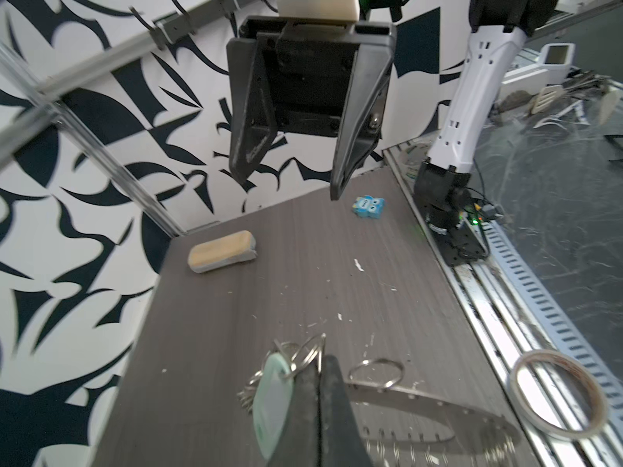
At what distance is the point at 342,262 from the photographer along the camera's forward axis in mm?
580

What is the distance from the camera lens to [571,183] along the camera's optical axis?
506 millimetres

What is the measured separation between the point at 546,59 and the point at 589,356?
784 millimetres

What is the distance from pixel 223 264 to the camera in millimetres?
682

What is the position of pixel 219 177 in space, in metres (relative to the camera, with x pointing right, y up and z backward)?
(-0.277, 0.160, -0.788)

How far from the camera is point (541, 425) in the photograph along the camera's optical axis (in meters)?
0.316

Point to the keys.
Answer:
[274, 400]

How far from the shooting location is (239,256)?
663 millimetres

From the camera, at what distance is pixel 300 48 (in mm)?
153

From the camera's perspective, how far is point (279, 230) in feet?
2.340

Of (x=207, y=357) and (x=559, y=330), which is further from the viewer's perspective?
(x=207, y=357)

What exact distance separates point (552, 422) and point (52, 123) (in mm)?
1044

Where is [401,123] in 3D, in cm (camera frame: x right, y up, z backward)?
(25.4, 29.1, -72.0)

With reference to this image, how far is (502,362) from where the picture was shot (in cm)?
38.7

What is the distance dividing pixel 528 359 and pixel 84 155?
988 mm

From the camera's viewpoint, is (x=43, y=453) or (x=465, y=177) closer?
(x=465, y=177)

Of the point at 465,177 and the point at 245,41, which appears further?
the point at 465,177

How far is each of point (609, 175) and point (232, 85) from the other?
716 mm
